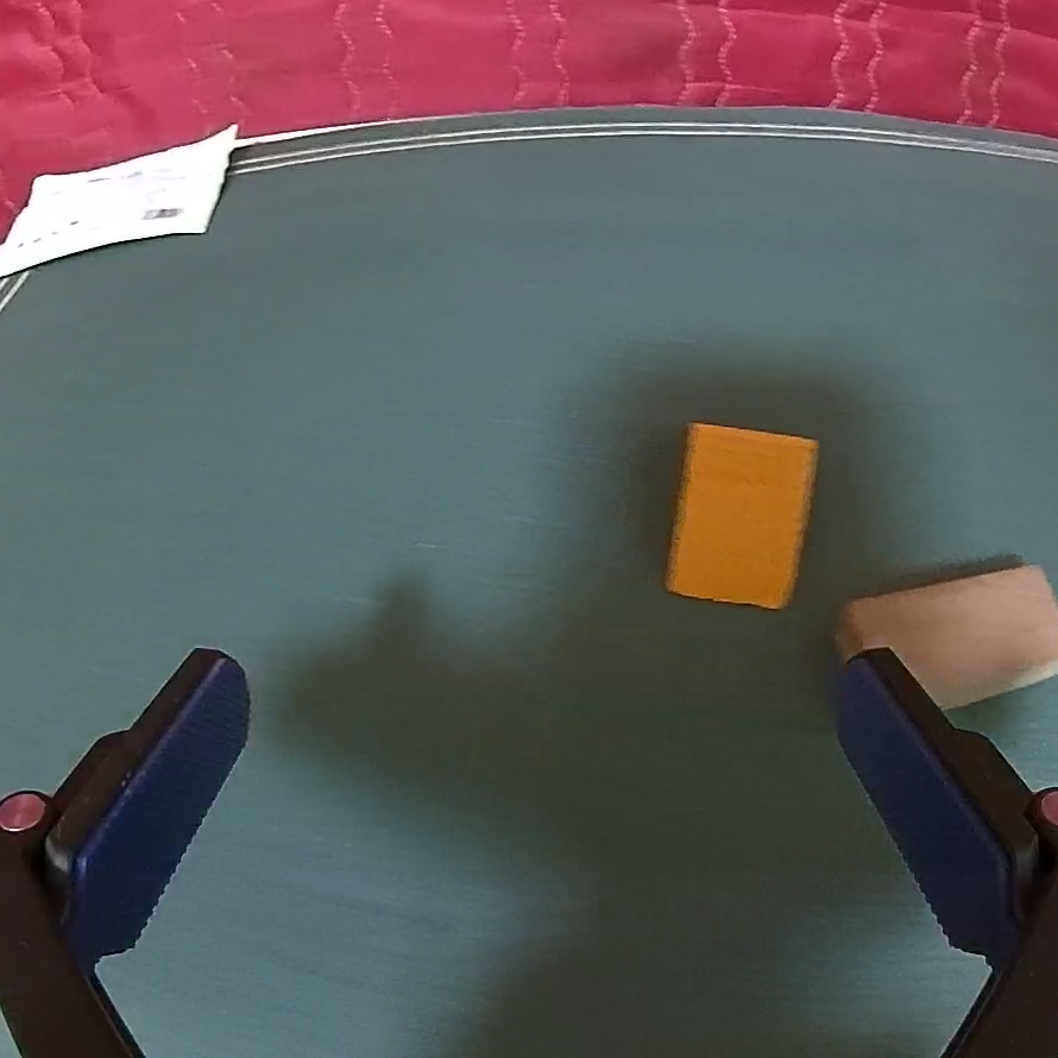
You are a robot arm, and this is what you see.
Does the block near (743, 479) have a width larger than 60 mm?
Nope
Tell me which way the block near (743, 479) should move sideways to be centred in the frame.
Left
